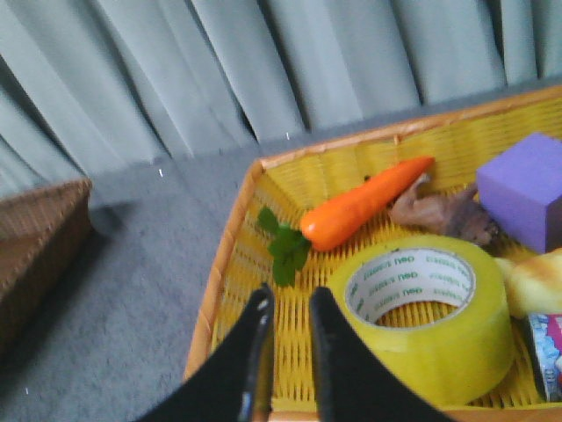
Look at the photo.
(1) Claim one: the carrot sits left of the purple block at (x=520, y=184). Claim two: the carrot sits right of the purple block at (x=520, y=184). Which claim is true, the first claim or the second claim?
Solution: the first claim
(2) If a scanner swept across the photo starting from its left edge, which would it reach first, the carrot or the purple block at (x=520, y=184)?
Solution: the carrot
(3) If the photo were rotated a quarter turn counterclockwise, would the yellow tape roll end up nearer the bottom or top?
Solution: top
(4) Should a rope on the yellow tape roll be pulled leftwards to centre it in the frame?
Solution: yes
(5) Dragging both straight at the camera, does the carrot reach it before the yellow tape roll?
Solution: no
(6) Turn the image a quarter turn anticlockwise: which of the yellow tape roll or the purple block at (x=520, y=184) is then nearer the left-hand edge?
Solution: the purple block
